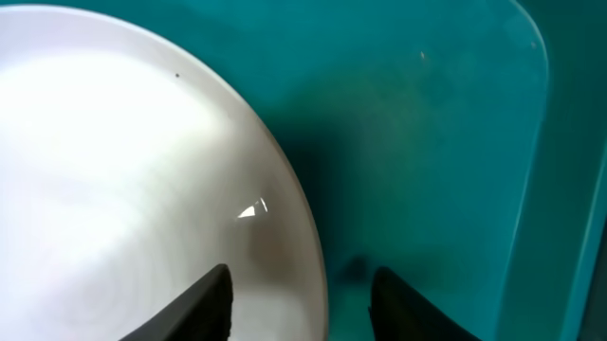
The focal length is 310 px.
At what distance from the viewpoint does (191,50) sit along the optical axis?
0.116 metres

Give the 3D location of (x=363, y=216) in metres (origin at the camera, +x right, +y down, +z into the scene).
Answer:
(0.023, 0.018, 0.114)

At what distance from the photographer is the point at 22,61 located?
0.102 metres

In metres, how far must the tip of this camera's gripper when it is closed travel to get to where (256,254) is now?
0.021

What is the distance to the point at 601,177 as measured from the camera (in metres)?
0.094

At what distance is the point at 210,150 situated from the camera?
0.106m

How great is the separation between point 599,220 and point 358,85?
8.7 centimetres

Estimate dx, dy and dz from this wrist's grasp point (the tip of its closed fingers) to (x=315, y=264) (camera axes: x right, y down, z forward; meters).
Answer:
(0.005, -0.001, 0.014)

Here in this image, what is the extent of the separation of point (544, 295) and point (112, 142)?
0.509ft

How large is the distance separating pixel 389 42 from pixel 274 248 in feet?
0.280

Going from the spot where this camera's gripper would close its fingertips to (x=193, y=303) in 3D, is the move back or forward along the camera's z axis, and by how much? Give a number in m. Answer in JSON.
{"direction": "back", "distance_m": 0.027}

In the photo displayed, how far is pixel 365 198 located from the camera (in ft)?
0.373

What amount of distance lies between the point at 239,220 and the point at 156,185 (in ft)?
0.103

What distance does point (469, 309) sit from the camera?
113 mm

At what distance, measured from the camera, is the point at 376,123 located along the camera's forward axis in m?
0.113

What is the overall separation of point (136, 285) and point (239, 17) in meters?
0.105

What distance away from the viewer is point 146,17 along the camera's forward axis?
4.57 inches

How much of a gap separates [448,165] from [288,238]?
0.064 m

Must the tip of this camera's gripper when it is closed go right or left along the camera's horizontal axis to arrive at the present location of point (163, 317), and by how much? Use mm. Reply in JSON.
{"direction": "left", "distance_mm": 28}

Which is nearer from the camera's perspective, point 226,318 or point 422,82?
point 226,318

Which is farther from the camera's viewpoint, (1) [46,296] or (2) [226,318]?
(1) [46,296]

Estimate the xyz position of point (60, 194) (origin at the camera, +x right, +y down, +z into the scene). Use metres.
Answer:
(-0.086, 0.009, 0.109)

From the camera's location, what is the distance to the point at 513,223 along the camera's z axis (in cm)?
11.1

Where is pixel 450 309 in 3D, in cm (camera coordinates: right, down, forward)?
(5.6, 5.2, 11.3)
